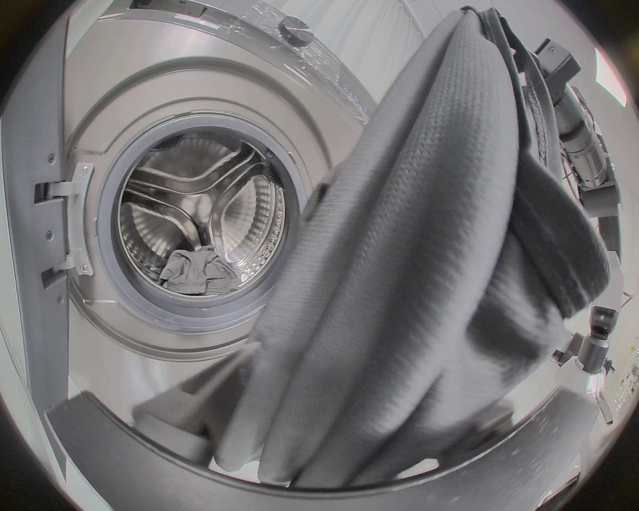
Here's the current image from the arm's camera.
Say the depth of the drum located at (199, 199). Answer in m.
0.390 m
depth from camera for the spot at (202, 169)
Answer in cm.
37.2 cm
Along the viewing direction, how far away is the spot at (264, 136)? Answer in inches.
8.0 in
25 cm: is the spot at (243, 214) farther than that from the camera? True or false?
true
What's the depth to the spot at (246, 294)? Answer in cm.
32.8 cm
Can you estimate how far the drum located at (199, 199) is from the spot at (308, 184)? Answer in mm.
312 mm
